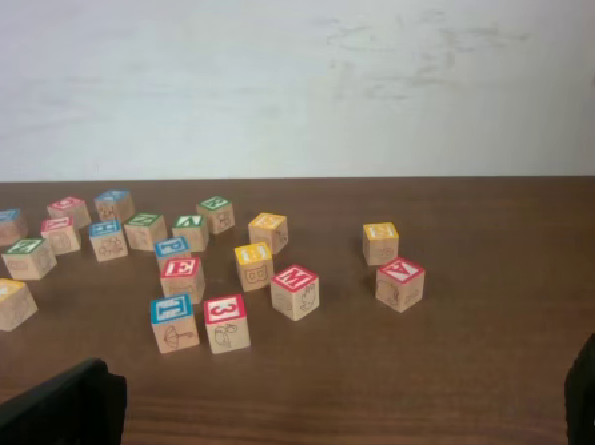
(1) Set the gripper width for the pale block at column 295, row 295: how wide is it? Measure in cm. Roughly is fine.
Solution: Around 4 centimetres across.
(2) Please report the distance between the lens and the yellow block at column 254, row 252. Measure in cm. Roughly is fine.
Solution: 40 centimetres.
